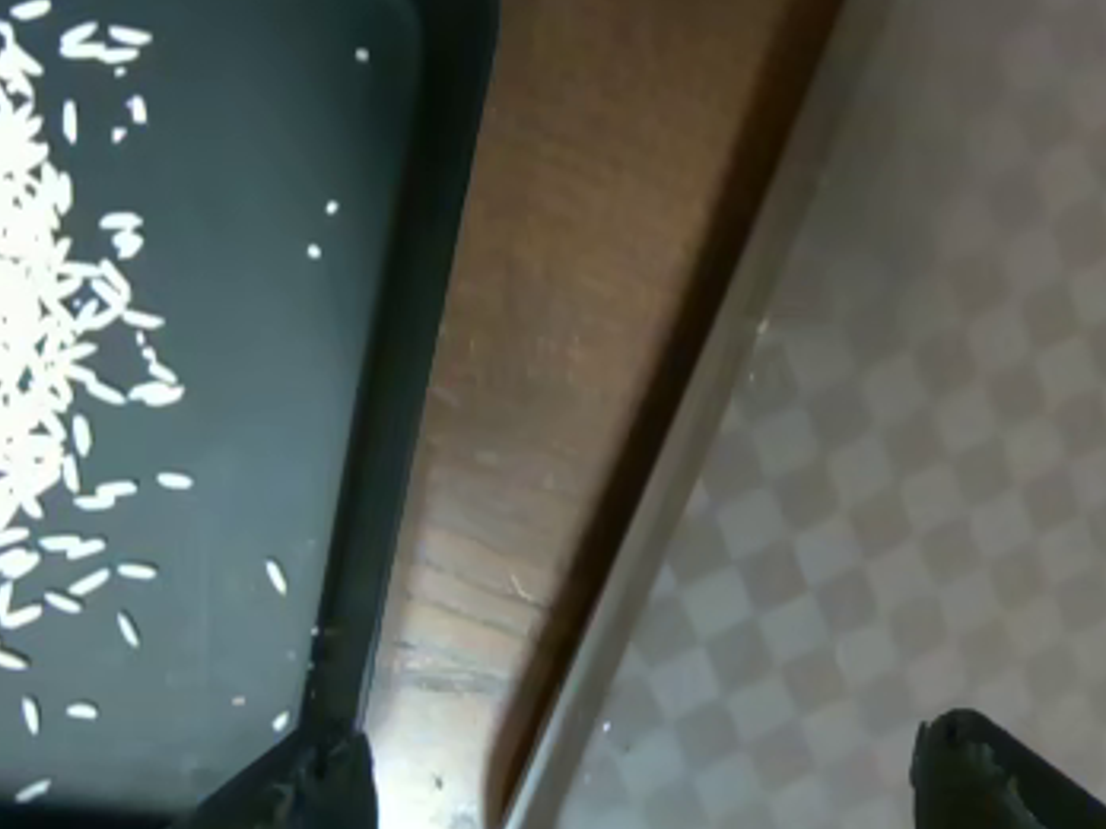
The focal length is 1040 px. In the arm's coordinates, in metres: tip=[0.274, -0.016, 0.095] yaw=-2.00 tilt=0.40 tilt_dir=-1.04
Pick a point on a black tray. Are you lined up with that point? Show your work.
Black tray: pixel (300, 125)
Where the gripper would land: (500, 510)
Error right in the image ≈ -0.034 m
Error up in the image ≈ 0.069 m
Image right, in the arm's axes = (cos(yaw), sin(yaw)) = (cos(-2.00), sin(-2.00)) = (-0.416, -0.909)
Image up, in the arm's axes = (-sin(yaw), cos(yaw)) = (0.909, -0.416)
Move = error right * image right + error up * image up = -0.034 * (-0.416, -0.909) + 0.069 * (0.909, -0.416) = (0.077, 0.002) m
Goal = tip + move = (0.274, -0.016) + (0.077, 0.002) = (0.351, -0.014) m
Length of the move = sqrt(0.077^2 + 0.002^2) = 0.077 m
Lined up (within 0.02 m)? 0.077 >= 0.02, so no
